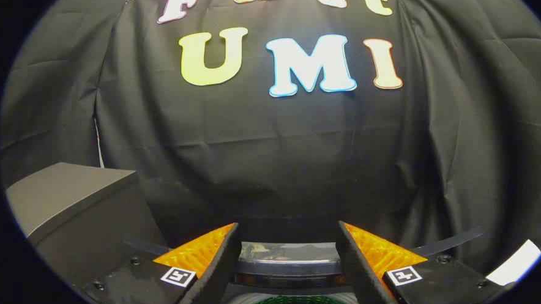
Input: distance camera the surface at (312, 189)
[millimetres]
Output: 828 millimetres
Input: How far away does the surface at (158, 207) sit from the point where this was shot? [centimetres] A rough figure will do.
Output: 88 centimetres
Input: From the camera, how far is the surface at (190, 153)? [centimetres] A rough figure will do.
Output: 84 centimetres
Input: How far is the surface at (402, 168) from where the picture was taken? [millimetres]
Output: 803 millimetres
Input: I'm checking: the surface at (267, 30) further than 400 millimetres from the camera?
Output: Yes
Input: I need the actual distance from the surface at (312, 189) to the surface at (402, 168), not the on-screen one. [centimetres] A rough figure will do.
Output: 46 centimetres
